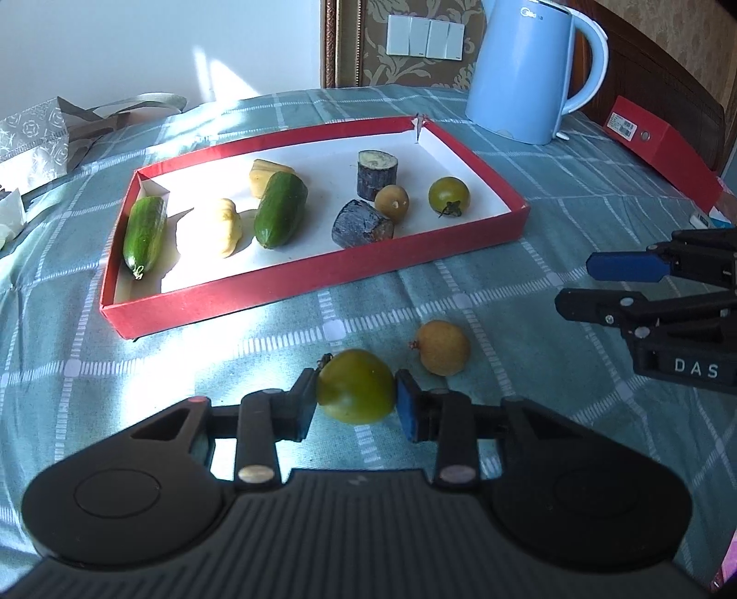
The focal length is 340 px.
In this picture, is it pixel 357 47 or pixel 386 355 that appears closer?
pixel 386 355

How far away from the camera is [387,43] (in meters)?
0.547

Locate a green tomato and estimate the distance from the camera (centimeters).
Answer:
(355, 386), 13.4 centimeters

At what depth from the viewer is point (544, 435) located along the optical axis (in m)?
0.074

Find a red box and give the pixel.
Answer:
[658,148]

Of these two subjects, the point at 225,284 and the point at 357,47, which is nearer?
the point at 225,284

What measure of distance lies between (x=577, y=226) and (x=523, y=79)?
0.244m

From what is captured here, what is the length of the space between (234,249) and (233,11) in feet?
1.922

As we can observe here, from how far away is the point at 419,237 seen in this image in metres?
0.215

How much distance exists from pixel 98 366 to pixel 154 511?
0.183m

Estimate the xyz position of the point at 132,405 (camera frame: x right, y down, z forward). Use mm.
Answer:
(-130, 65, 160)

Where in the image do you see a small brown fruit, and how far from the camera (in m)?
(442,348), 0.174 m

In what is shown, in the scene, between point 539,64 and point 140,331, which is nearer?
point 140,331

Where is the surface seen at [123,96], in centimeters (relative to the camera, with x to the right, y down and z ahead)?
(-50.1, -41.8, 51.6)

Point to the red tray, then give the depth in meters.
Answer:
[323,277], 0.213 meters

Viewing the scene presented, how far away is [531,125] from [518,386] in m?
0.412

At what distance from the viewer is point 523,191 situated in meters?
0.330

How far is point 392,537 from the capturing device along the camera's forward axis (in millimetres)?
45

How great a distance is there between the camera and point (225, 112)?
44.5 cm

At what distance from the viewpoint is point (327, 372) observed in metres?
0.140

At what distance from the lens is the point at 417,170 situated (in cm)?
32.7
